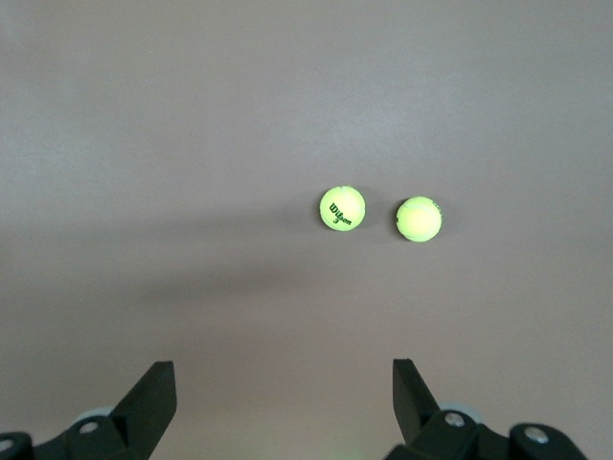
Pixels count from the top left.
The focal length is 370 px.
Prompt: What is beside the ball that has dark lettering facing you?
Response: Another tennis ball is just to the right of it.

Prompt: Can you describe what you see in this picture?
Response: Two yellow-green tennis balls sit close together on a plain grey surface, with two black gripper fingers at the bottom edge.

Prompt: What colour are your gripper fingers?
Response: Black

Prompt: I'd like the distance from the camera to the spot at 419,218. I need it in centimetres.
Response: About 53.5cm from the camera.

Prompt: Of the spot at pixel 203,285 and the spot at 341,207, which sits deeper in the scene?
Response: The farther one is the spot at pixel 203,285.

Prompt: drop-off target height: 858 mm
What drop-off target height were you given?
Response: 858 mm

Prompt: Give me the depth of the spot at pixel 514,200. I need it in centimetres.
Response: It's roughly 58.5cm from the lens.

